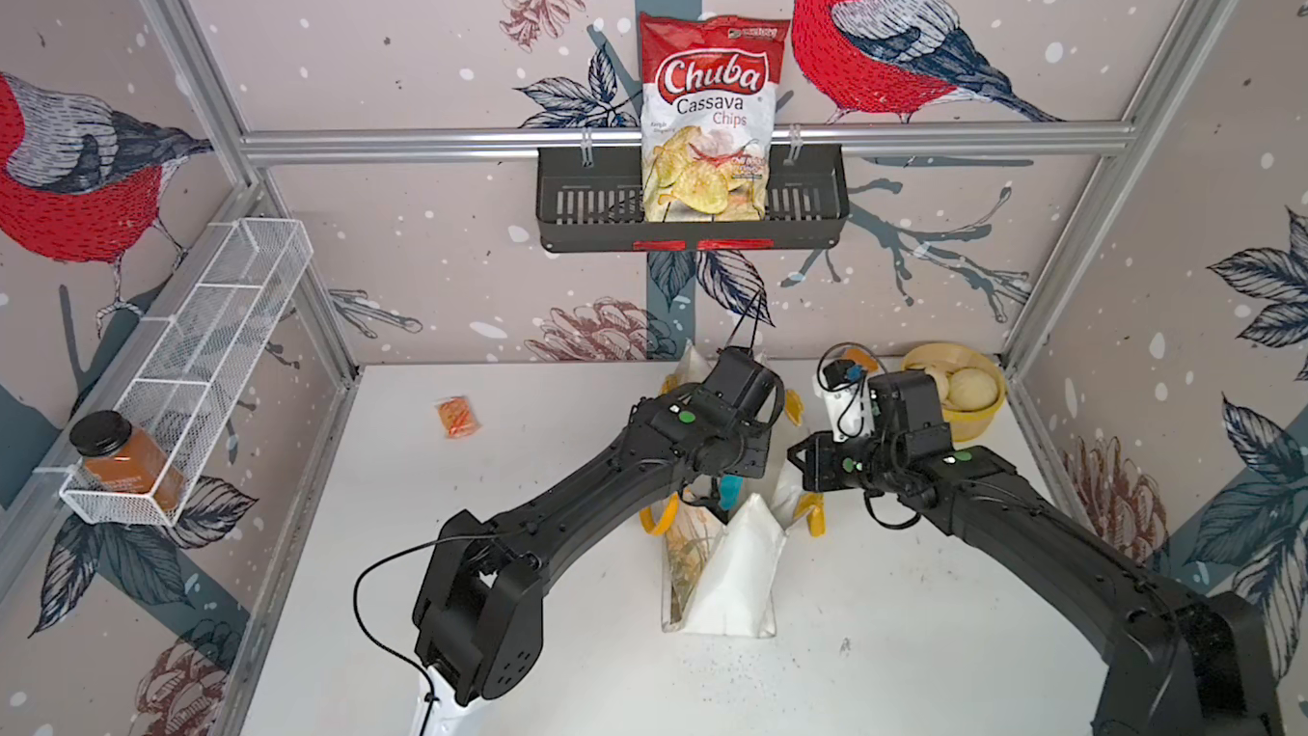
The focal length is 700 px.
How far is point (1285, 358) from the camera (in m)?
0.747
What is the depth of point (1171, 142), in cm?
91.5
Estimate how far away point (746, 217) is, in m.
0.896
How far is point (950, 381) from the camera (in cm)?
113.1
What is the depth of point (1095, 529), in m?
1.065
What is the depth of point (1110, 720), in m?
0.477
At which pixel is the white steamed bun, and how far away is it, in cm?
(967, 388), 111.3 cm
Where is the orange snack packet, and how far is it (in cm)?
(459, 420), 113.2 cm
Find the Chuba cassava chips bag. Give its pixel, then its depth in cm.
(706, 80), 86.5 cm
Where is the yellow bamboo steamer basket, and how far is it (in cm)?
(972, 386), 111.4 cm
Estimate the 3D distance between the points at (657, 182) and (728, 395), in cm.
35.3
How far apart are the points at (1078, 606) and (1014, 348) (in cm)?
83.8
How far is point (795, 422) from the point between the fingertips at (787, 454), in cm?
4.2
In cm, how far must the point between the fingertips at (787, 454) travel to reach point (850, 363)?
14.9
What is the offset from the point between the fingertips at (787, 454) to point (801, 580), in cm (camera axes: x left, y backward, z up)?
-3.6, -8.5, -17.7
